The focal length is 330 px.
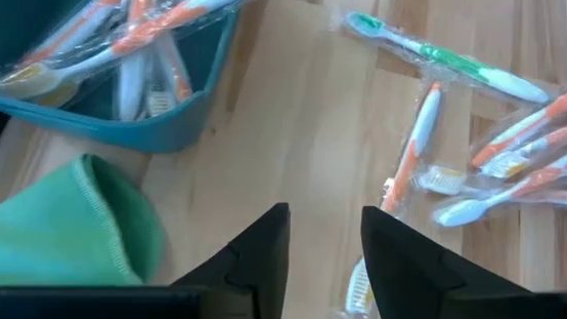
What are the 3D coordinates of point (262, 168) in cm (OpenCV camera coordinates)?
(-1.4, 0.6, 22.9)

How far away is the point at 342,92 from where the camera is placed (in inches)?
9.91

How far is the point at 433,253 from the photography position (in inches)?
2.72

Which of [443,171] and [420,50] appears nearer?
[443,171]

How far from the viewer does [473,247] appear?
0.224m

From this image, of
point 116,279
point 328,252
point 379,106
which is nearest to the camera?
point 116,279

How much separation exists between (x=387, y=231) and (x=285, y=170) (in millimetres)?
150

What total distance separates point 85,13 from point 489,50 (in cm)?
30.7

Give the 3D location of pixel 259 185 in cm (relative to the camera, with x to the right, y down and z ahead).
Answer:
(-1.6, 1.7, 22.5)

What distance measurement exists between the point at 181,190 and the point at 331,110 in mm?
120

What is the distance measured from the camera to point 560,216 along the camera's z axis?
0.235 m

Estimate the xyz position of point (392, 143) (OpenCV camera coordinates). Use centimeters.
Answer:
(8.0, -1.2, 24.0)

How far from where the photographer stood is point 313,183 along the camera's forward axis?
0.750 feet

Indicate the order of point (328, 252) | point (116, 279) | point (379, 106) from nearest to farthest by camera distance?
point (116, 279) → point (328, 252) → point (379, 106)

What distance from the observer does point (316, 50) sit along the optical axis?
10.27 inches

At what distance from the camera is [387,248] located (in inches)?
3.17

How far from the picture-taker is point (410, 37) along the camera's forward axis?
0.883 feet

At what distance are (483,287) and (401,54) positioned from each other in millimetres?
243

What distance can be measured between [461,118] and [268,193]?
161 mm

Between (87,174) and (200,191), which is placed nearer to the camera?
(87,174)

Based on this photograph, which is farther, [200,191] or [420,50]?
[420,50]

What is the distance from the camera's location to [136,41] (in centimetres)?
20.2

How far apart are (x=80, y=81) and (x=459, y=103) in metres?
0.271
